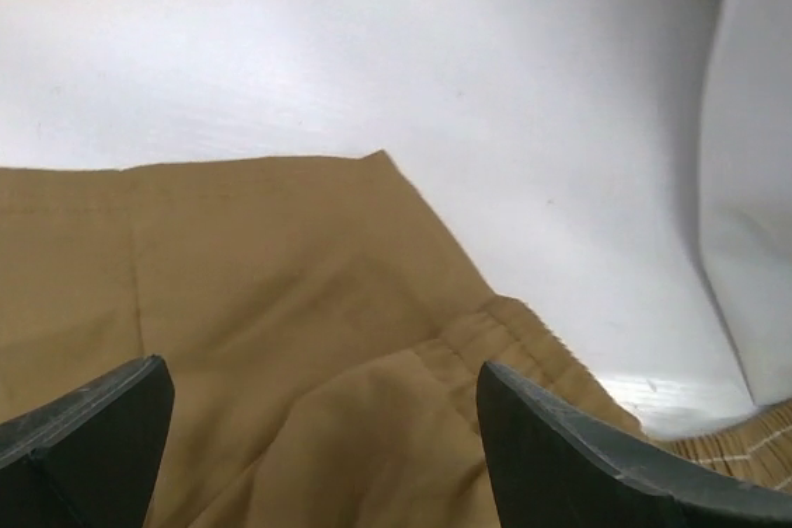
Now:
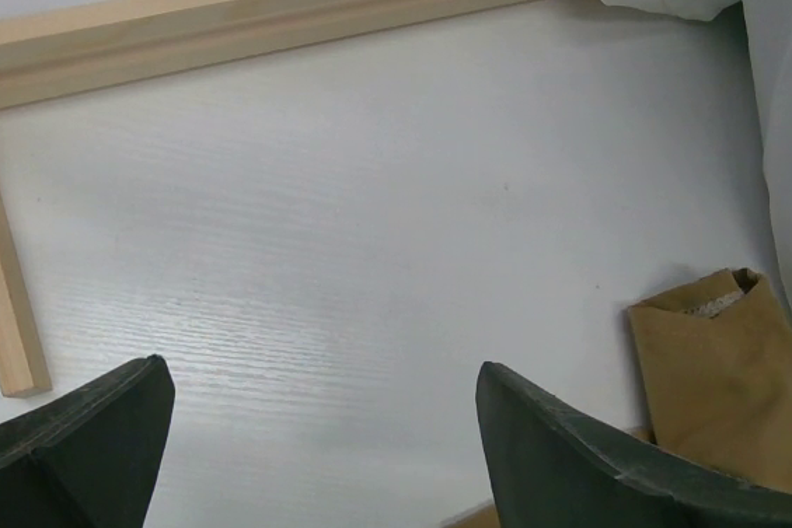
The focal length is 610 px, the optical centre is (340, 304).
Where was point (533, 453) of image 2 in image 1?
on the gripper
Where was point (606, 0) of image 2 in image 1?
out of view
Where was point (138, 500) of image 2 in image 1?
on the gripper
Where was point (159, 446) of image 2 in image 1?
on the gripper
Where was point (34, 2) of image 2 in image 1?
out of view
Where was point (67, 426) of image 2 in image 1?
on the gripper
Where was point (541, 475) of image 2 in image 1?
on the gripper
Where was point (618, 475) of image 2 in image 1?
on the gripper
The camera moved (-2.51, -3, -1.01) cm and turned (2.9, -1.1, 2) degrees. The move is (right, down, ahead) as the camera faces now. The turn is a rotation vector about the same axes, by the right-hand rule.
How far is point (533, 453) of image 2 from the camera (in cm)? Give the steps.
Same point in image 1: it moves with the camera, so can't triangulate
Estimated depth ≈ 10.3 cm
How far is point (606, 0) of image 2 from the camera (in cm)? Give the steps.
Same point in image 1: out of view, so can't triangulate
Estimated depth ≈ 30.8 cm
